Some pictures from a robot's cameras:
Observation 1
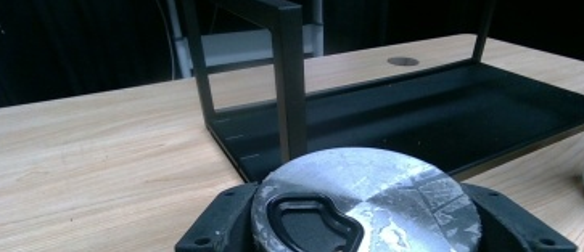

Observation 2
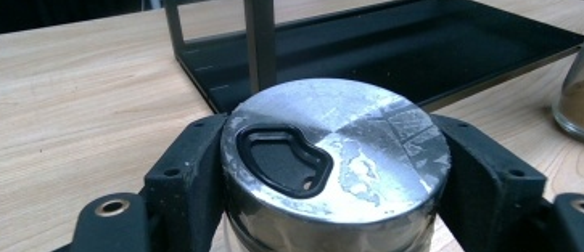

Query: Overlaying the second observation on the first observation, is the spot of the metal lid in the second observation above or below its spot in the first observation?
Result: Above
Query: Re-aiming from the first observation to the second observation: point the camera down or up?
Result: Down
